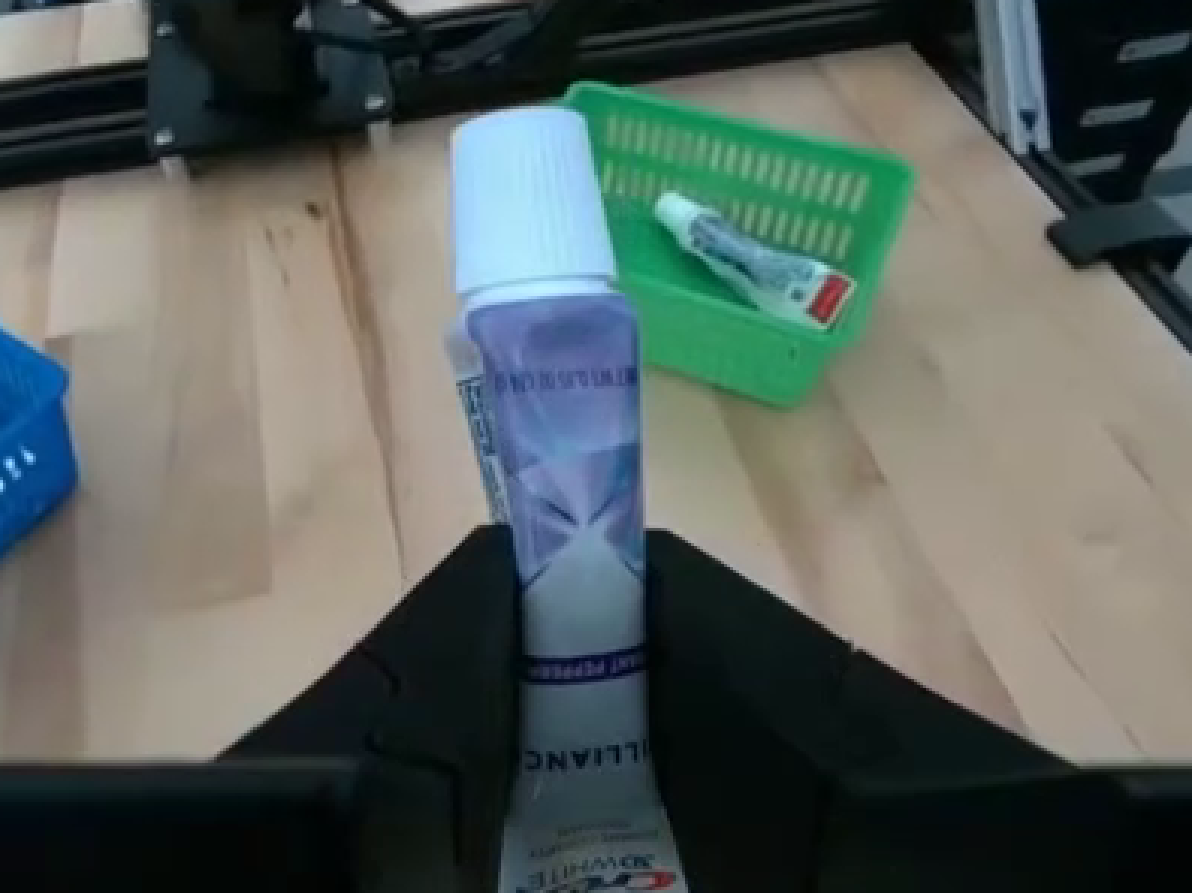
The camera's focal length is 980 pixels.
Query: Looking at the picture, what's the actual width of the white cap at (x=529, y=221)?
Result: 14 millimeters
